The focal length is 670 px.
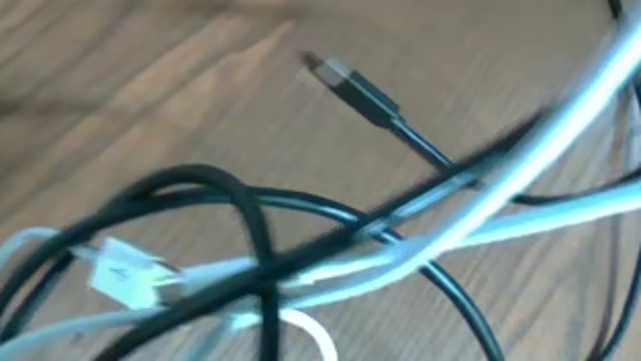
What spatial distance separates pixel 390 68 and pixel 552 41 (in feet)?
0.337

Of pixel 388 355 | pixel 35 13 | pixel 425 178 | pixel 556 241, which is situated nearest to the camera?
pixel 35 13

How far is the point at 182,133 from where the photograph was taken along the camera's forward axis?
0.262m

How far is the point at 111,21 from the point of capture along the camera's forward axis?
0.260 m

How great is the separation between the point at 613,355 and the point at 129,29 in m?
0.271

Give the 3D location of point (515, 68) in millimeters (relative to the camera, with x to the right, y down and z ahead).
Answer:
(96, -55, 350)

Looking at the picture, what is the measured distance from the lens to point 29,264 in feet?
0.717

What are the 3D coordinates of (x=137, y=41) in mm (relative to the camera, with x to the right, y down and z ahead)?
(-74, -56, 263)

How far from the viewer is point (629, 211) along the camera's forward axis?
36.1 cm

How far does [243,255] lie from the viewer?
0.262 m

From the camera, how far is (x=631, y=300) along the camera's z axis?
1.135 ft

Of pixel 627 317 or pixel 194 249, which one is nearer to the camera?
pixel 194 249

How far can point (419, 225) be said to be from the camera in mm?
302

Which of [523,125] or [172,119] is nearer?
[172,119]

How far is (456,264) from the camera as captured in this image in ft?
1.005

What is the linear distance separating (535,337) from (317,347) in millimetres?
112

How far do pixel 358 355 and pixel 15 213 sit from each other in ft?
0.480

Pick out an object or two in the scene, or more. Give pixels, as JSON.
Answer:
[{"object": "white cable", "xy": [615, 70]}]
